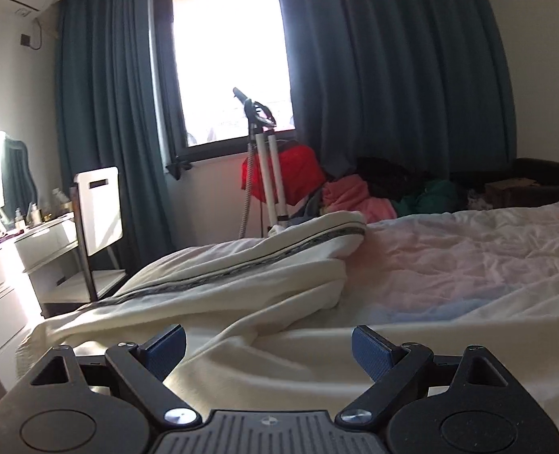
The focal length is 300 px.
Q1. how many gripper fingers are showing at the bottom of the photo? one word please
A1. two

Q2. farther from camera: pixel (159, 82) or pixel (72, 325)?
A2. Pixel (159, 82), by depth.

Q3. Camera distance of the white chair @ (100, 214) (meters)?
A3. Maybe 1.2 meters.

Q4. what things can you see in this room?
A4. there's a bed with rumpled pale bedding, dark curtains, a window, a white chair, a white dresser or table with small items on it, and a pile of clothes or fabric.

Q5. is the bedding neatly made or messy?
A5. it's messy, with the covers rumpled and bunched up.

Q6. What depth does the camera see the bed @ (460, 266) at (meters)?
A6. Estimated at 0.4 meters.

